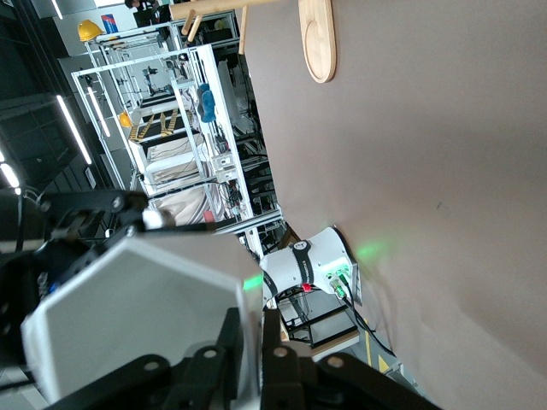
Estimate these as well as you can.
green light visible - 1
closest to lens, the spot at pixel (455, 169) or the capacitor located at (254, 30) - Not in this picture
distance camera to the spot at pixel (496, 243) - 43 centimeters
